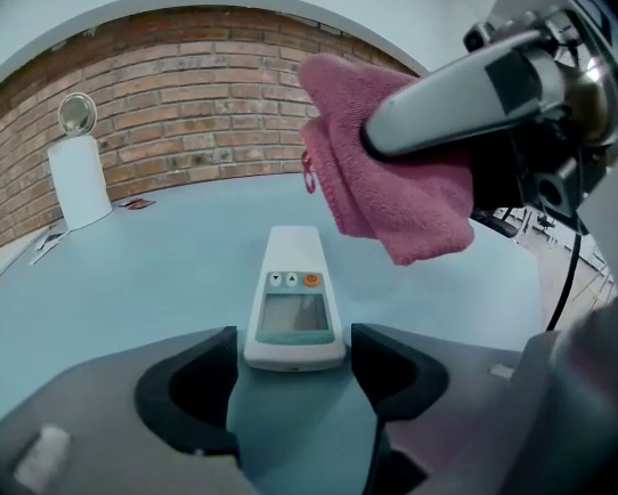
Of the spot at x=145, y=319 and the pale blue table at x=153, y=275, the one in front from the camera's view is the spot at x=145, y=319.
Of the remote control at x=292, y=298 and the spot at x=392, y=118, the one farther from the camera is the remote control at x=292, y=298.
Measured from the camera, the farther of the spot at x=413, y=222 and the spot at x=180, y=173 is the spot at x=180, y=173.
